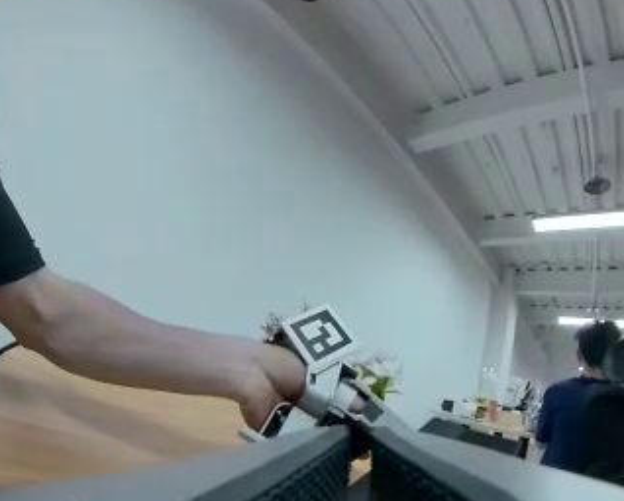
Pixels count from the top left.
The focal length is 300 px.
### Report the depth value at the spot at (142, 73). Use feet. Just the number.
4

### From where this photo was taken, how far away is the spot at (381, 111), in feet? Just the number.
7

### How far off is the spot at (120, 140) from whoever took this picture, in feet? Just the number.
4

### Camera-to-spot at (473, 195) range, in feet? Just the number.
10

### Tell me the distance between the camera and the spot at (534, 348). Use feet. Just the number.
14

